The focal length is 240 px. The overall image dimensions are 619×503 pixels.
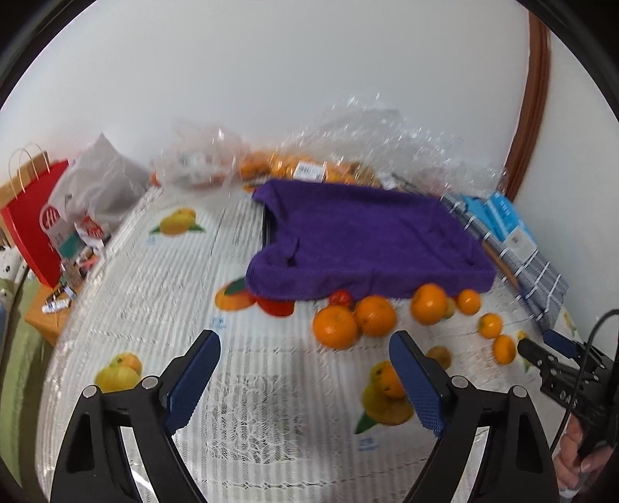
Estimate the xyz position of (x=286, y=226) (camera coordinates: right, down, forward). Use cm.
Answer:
(-2.5, -5.4, 29.9)

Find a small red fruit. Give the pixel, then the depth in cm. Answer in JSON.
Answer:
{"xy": [341, 297], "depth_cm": 22.6}

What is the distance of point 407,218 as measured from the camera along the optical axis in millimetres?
385

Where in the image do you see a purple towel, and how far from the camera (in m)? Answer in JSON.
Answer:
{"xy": [371, 236], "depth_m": 0.333}

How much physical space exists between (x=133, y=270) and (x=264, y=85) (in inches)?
17.08

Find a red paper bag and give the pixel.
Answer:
[35, 228]

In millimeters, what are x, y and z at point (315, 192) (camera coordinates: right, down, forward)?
(15, -124, 372)

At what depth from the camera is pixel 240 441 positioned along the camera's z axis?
138 mm

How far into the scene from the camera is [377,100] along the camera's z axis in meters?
0.418

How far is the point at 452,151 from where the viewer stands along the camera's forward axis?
493 millimetres

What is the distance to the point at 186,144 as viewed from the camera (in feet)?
0.910

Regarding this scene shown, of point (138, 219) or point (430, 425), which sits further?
point (138, 219)

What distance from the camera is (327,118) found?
1.446 feet

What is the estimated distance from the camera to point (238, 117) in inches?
16.82

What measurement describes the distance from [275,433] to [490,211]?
0.576 metres

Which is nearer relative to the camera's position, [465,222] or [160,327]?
[160,327]

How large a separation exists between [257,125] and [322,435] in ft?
1.778

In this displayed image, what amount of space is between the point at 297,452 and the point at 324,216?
30.7 cm

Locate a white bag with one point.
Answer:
(97, 194)

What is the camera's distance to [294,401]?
0.554ft

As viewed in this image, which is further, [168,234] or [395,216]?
[395,216]
